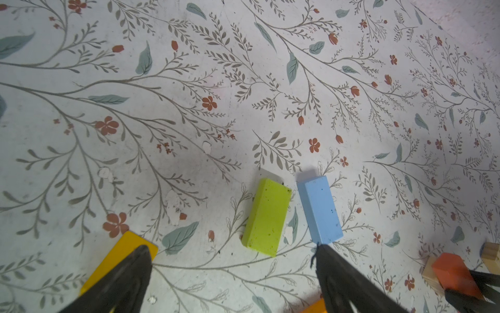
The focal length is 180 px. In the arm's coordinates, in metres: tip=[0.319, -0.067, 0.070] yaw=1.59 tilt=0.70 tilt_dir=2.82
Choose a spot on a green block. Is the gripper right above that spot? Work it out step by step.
Green block: pixel (266, 216)
Going straight down, the gripper lands at: (213, 229)
Offset right in the picture ≈ 0.046 m
Offset up in the picture ≈ 0.010 m
Picture right, in the arm's axes = (cos(yaw), sin(yaw)) = (cos(1.59), sin(1.59)) = (-0.019, 1.000)
Picture up, in the arm's axes = (-sin(yaw), cos(yaw)) = (-1.000, -0.019)
Move = offset right * picture right + offset up * picture up = 0.046 * (-0.019, 1.000) + 0.010 * (-1.000, -0.019) = (-0.011, 0.046) m
Goal = tip + move = (0.319, -0.067) + (-0.011, 0.046) = (0.308, -0.021) m
Distance to move = sqrt((-0.011)^2 + 0.046^2) = 0.047 m
Lined up (within 0.02 m)? 0.047 >= 0.02, so no
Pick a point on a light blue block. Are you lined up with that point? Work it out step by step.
Light blue block: pixel (320, 210)
Going straight down, the gripper lands at: (213, 229)
Offset right in the picture ≈ 0.108 m
Offset up in the picture ≈ 0.013 m
Picture right, in the arm's axes = (cos(yaw), sin(yaw)) = (cos(1.59), sin(1.59)) = (-0.019, 1.000)
Picture up, in the arm's axes = (-sin(yaw), cos(yaw)) = (-1.000, -0.019)
Move = offset right * picture right + offset up * picture up = 0.108 * (-0.019, 1.000) + 0.013 * (-1.000, -0.019) = (-0.015, 0.108) m
Goal = tip + move = (0.319, -0.067) + (-0.015, 0.108) = (0.304, 0.041) m
Distance to move = sqrt((-0.015)^2 + 0.108^2) = 0.109 m
Lined up (within 0.02 m)? 0.109 >= 0.02, so no
